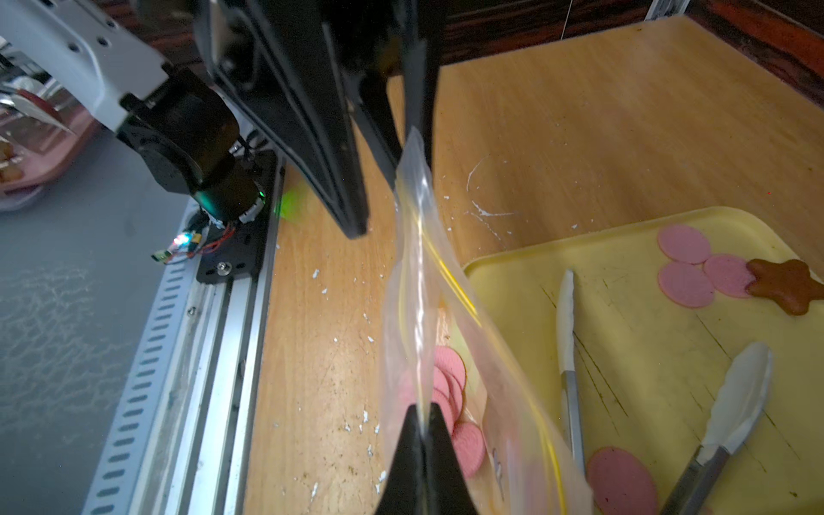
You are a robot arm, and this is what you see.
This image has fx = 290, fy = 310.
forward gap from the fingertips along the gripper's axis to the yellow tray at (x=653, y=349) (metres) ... 0.123
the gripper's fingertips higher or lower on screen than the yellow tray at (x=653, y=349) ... lower
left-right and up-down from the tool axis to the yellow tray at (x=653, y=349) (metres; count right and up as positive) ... [0.198, -0.087]
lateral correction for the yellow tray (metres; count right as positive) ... 0.198
